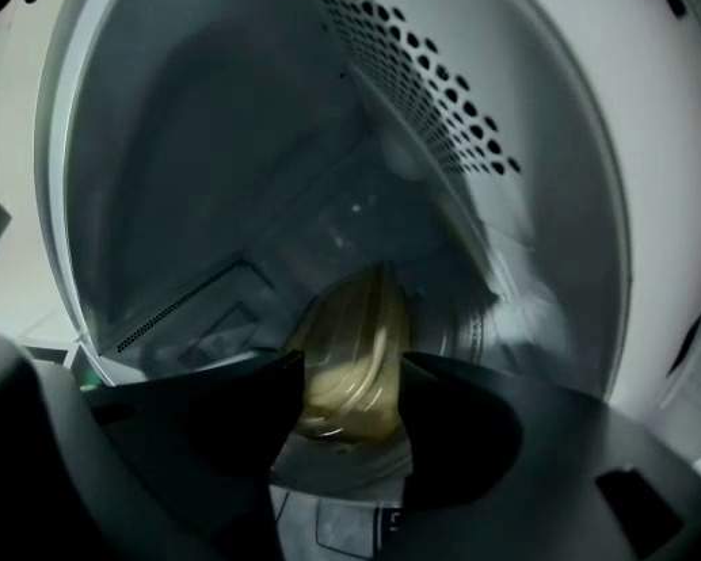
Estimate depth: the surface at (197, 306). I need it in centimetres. 23.4 centimetres
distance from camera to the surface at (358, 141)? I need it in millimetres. 217 millimetres
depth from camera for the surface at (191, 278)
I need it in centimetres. 21.9 centimetres
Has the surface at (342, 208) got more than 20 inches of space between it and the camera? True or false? False
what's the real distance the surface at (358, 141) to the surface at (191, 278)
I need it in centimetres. 27.1 centimetres
